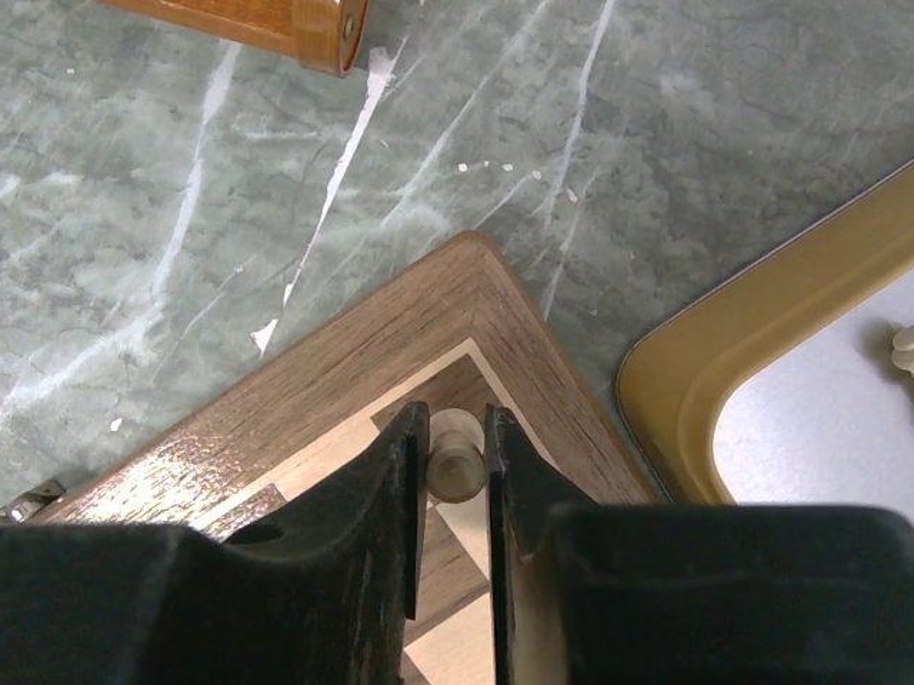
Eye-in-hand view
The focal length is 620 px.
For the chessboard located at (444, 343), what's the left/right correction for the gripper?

About 0.5 centimeters to the left, I think.

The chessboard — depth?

About 16.2 centimeters.

